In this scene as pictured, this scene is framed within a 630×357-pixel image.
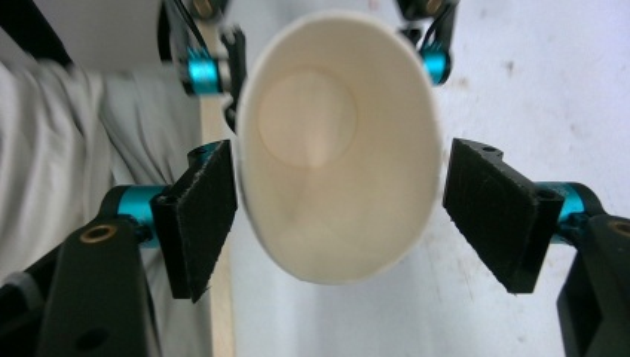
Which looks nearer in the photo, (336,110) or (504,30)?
(336,110)

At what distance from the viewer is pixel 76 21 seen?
1.065 meters

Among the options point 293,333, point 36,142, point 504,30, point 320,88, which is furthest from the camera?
point 504,30

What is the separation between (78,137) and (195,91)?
23.3 cm

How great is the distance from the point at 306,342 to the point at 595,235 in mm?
186

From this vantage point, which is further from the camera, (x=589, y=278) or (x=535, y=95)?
(x=535, y=95)

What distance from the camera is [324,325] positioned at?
8.46 inches

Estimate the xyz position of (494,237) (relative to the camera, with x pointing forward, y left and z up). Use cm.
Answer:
(8.4, -4.7, -1.6)

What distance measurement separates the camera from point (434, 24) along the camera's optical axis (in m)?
0.132

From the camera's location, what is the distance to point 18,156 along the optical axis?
0.251 meters

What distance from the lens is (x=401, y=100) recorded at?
11.7cm

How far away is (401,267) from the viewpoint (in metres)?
0.230

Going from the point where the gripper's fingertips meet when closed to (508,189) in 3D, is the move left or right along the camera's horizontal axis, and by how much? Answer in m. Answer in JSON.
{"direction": "right", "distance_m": 0.038}

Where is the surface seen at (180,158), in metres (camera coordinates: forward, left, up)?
(0.358, 0.149, 0.022)

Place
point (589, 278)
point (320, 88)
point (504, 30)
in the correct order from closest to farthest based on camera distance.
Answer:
point (589, 278), point (320, 88), point (504, 30)

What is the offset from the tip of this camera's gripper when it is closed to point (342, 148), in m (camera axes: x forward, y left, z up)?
(0.037, -0.004, 0.020)

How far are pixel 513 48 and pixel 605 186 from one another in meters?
0.143

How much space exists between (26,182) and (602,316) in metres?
0.341

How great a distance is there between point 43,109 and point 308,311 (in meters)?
0.289

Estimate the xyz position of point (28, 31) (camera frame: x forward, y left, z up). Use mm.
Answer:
(417, 371, 189)

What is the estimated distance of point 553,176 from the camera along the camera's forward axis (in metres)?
0.259

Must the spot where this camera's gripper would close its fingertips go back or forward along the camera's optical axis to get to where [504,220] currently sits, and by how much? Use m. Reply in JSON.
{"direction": "back", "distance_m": 0.032}

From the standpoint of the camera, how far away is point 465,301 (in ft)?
0.737

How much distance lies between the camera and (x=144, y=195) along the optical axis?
0.081 meters

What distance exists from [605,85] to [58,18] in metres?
1.424

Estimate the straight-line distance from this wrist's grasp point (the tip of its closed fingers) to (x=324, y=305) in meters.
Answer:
0.133

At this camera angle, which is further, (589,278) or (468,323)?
(468,323)
